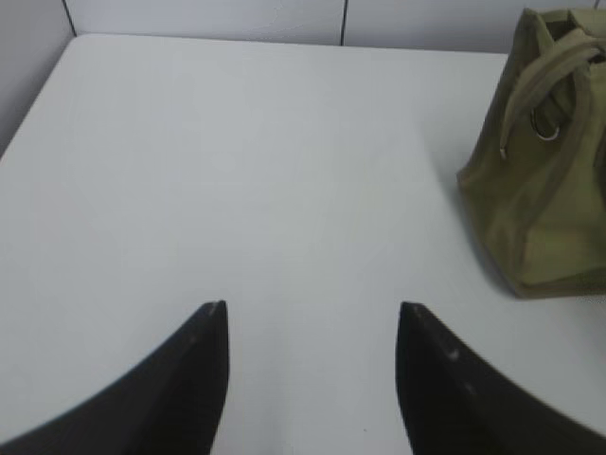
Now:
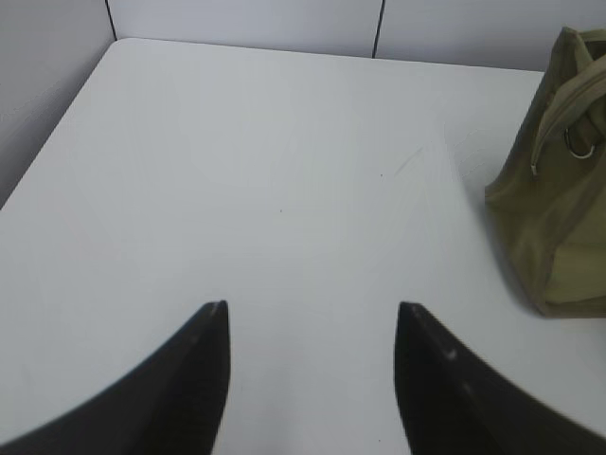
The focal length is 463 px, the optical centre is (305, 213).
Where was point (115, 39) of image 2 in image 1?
[74, 35]
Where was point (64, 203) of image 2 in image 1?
[28, 208]
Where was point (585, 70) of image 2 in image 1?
[547, 52]
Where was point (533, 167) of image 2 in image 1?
[502, 150]
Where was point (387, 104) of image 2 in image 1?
[358, 93]
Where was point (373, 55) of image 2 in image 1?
[341, 42]
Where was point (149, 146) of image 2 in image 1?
[114, 145]
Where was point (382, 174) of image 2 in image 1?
[354, 164]
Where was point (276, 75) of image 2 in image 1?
[244, 67]
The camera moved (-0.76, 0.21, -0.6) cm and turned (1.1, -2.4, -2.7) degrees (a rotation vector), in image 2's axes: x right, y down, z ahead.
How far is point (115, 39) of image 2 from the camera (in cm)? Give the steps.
Match in image 1: (74, 35)
Lens distortion: small
Corrected for the turn = (74, 35) rotated by (-1.1, 2.4, 2.7) degrees = (107, 39)
Disparity in x = 107 - 115 = -8 px, too small to triangulate
Estimated depth ≈ 73.8 cm
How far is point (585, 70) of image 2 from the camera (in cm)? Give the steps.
Match in image 1: (547, 52)
Lens distortion: small
Corrected for the turn = (547, 52) rotated by (-1.1, 2.4, 2.7) degrees = (578, 70)
Disparity in x = 578 - 585 = -7 px, too small to triangulate
Estimated depth ≈ 33.6 cm
